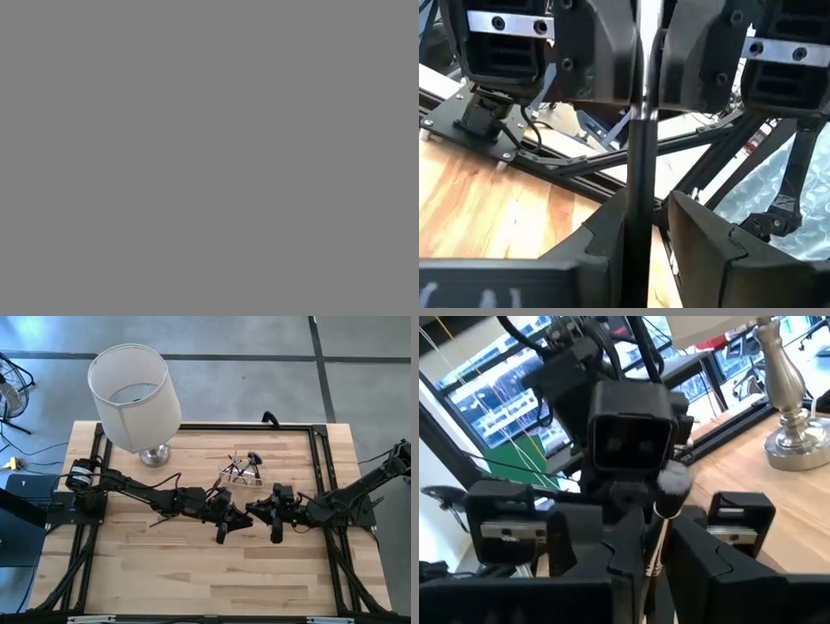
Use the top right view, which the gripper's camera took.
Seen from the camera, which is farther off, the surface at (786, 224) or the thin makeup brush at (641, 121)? the surface at (786, 224)
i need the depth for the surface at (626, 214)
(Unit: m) roughly 0.081 metres
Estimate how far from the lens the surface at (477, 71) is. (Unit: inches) roughly 5.9 inches
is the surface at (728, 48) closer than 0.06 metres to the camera no
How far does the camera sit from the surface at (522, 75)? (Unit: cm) roughly 15.2 centimetres
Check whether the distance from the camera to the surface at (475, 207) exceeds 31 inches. no
